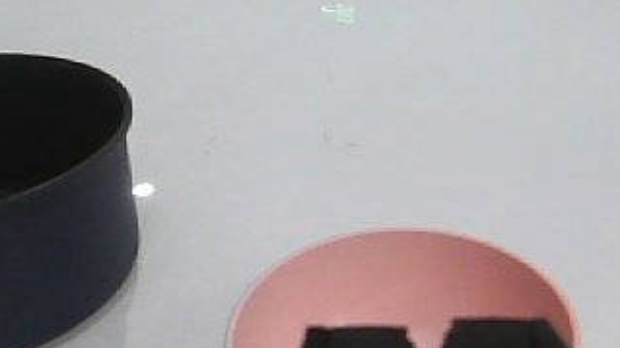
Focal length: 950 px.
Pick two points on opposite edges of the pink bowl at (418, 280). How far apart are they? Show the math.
Actual span ≈ 13.5 cm
Edges: (227, 341), (553, 284)
Apparent span = √((553 − 227)² + (341 − 284)²) = 331 px
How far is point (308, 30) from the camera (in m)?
0.796
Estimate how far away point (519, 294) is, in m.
0.415
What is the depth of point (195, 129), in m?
0.636
